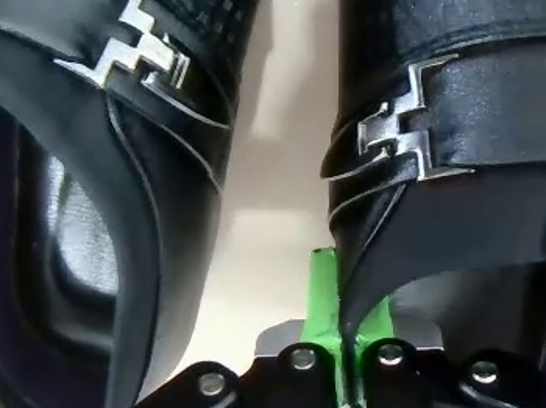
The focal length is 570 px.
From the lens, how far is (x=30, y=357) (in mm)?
156

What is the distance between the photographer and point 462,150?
0.313 feet

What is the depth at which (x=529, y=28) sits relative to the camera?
92 millimetres

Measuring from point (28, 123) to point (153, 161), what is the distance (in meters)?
0.029

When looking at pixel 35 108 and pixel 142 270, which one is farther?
pixel 142 270

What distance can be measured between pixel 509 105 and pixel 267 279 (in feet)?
0.469

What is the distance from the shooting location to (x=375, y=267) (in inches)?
4.21

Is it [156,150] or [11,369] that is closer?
[156,150]

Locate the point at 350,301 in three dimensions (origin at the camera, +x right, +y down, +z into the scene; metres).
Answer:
(0.015, 0.020, 0.113)

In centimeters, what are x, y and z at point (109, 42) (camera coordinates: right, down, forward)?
(-3.1, -3.0, 10.1)

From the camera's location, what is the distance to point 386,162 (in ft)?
0.355

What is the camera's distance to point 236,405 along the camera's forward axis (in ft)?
0.322

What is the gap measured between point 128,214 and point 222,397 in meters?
0.042

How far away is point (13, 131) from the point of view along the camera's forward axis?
14.9 cm

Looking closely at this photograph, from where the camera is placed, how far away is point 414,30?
10.9 centimetres

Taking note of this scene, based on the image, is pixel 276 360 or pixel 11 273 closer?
pixel 276 360

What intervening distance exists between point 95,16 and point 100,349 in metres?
0.115

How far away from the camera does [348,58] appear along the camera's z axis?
0.434ft

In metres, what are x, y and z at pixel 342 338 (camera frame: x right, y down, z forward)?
(0.014, 0.029, 0.118)

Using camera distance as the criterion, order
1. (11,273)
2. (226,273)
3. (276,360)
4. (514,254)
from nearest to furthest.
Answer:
(514,254), (276,360), (11,273), (226,273)

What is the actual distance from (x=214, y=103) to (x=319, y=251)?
0.047 metres

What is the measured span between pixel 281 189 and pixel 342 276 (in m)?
0.083

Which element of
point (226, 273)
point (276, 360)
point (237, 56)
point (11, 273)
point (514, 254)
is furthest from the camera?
point (226, 273)
